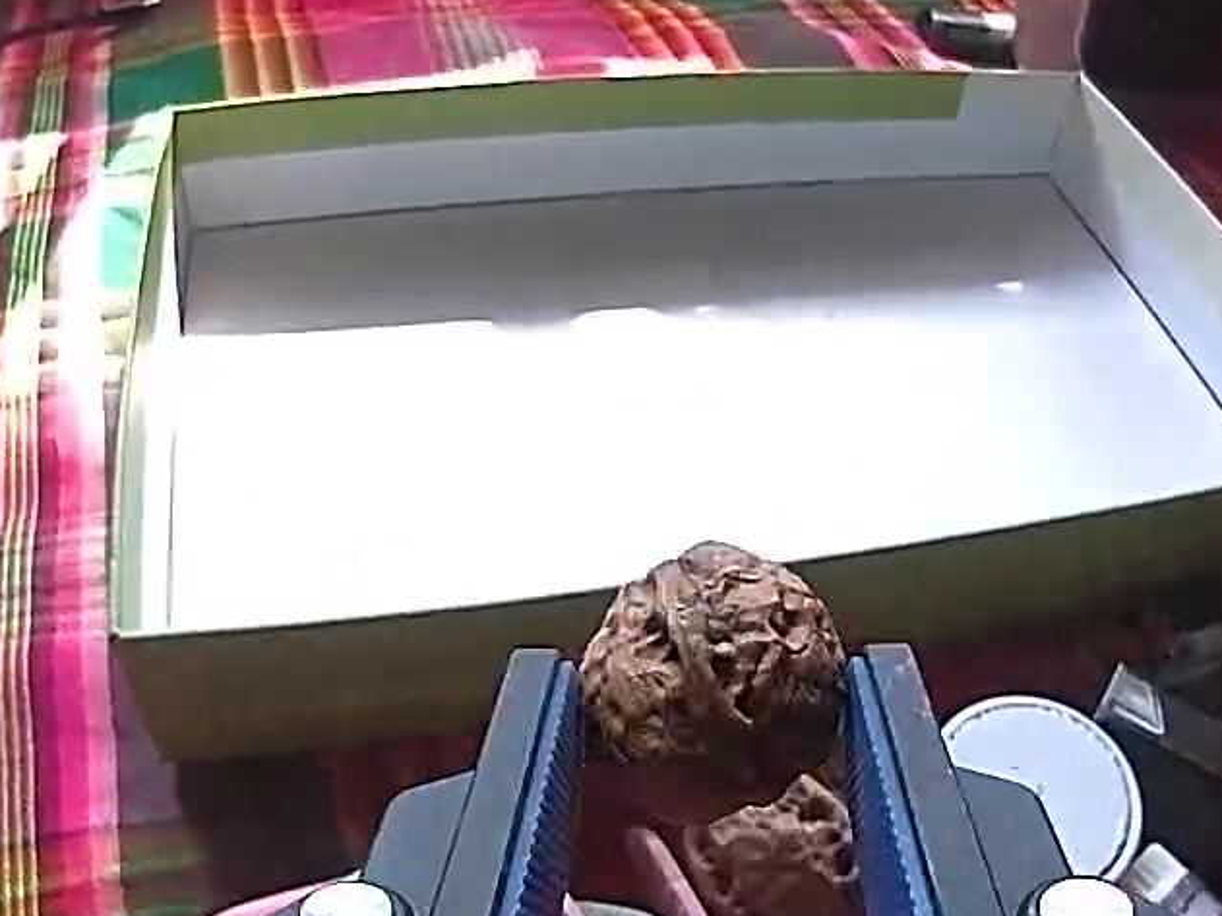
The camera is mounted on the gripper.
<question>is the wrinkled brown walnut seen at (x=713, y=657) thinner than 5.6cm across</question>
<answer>yep</answer>
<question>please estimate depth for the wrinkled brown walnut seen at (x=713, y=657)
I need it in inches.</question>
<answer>4.6</answer>
